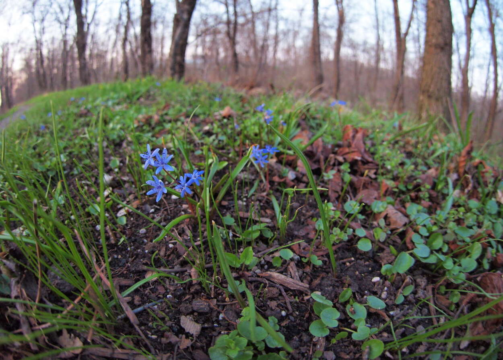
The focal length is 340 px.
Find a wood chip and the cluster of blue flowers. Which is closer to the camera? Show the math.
Wood chip: at (285, 281), depth ≈ 42.5 cm
Cluster of blue flowers: at (167, 167), depth ≈ 37.5 cm
Depths: 37.5 < 42.5
Closer: cluster of blue flowers
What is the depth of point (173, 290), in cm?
40.2
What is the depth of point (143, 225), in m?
0.490
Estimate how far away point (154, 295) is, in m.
0.395
